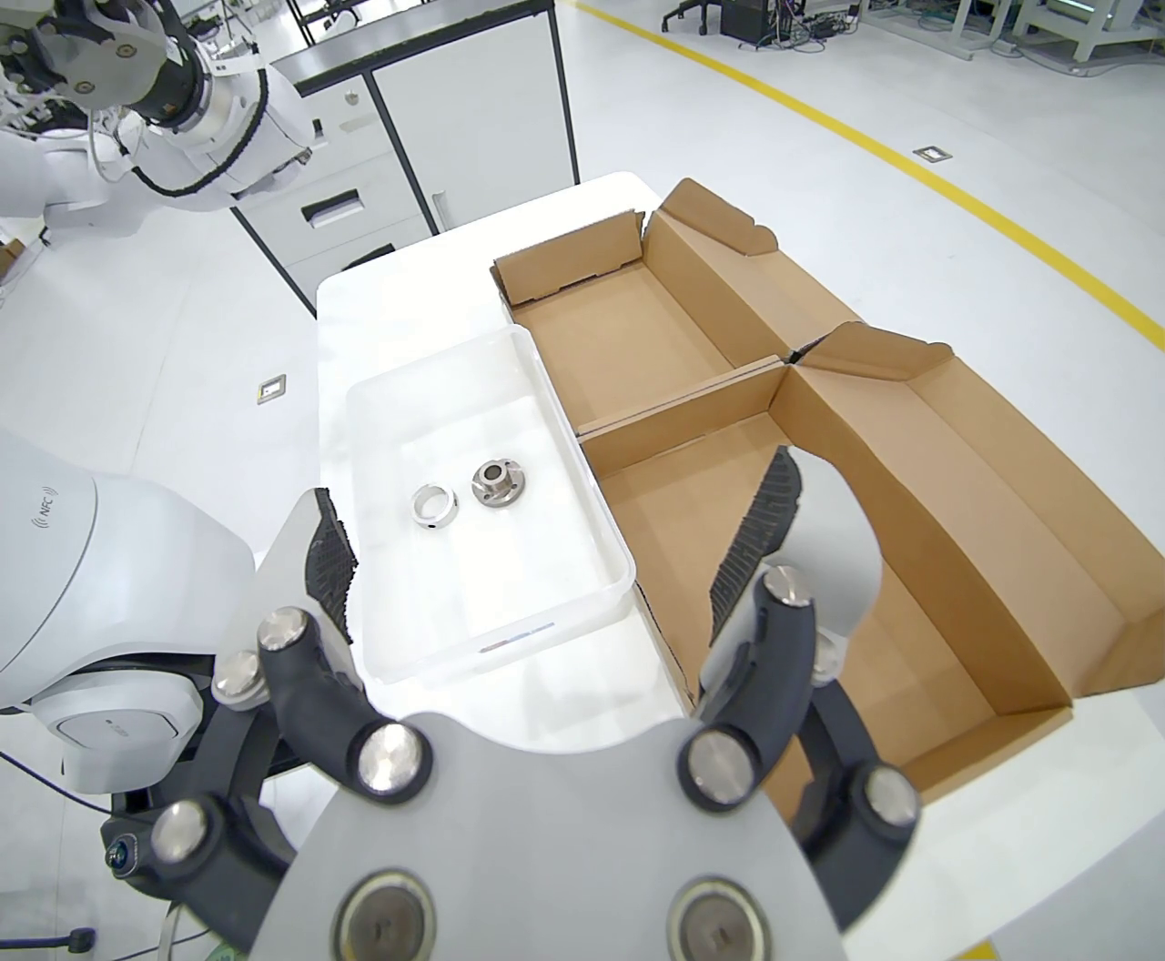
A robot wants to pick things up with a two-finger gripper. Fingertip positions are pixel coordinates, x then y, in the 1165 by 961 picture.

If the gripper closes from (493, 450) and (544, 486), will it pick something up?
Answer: No

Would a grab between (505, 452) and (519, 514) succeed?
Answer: Yes

